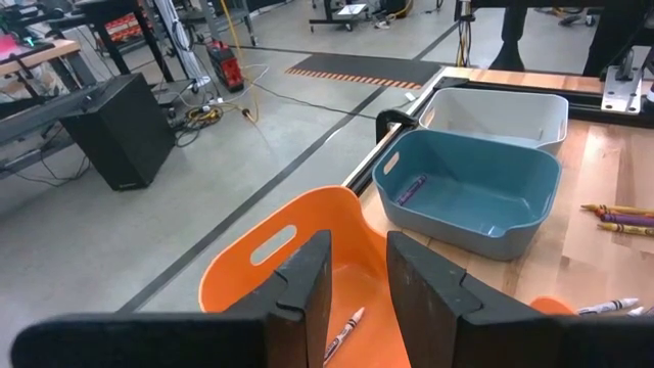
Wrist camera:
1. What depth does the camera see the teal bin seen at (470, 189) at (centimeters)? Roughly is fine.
49 cm.
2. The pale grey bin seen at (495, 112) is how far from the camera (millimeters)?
I'd estimate 559 mm.
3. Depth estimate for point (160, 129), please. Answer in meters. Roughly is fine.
2.43 m, roughly.
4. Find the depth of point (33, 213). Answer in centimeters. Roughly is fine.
The depth is 218 cm.
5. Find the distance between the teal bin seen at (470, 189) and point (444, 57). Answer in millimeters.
Estimated: 2924 mm.
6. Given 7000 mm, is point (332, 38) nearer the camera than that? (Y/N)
Y.
